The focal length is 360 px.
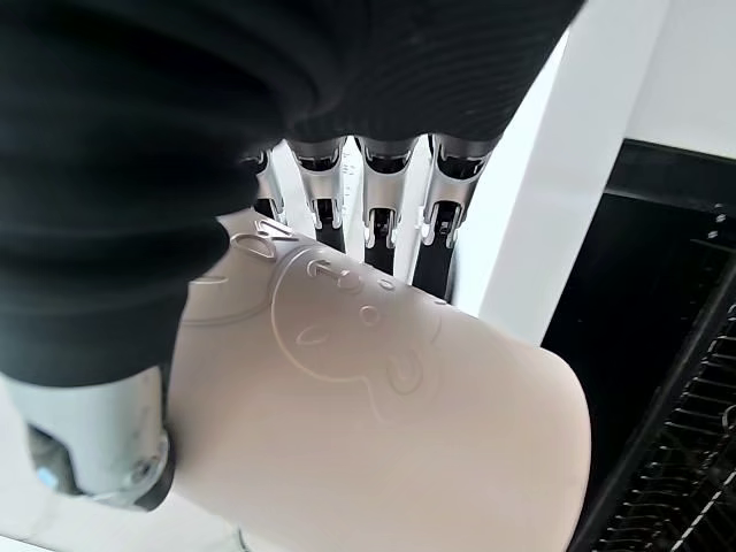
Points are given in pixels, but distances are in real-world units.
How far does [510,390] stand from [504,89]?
6.6 centimetres

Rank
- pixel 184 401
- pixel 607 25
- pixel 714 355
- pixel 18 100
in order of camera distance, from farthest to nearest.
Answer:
pixel 714 355, pixel 607 25, pixel 184 401, pixel 18 100

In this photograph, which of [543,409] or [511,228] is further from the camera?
[511,228]

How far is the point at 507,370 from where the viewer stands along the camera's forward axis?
9.4 cm

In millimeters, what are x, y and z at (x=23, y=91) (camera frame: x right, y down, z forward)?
(-31, -19, 33)

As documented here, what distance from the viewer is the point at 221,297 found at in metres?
0.086

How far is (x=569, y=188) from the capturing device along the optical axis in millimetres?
179

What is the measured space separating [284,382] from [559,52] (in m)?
0.188

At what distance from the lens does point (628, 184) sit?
203 mm

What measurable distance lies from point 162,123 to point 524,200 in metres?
0.181

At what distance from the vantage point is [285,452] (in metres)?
0.078

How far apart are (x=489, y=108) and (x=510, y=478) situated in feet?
0.254

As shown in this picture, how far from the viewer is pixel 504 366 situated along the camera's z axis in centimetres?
9.4

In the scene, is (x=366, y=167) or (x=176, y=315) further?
(x=366, y=167)

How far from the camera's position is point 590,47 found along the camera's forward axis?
159mm

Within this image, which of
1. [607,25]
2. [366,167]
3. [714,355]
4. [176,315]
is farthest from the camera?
[714,355]

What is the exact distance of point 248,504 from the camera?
81mm

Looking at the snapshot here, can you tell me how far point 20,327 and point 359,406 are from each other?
0.060 metres

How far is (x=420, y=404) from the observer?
3.30 inches

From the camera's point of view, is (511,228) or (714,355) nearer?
(511,228)

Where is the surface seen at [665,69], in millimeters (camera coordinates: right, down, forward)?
(149, -110, 174)

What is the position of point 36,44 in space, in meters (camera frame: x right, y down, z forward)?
(-0.029, -0.023, 0.032)
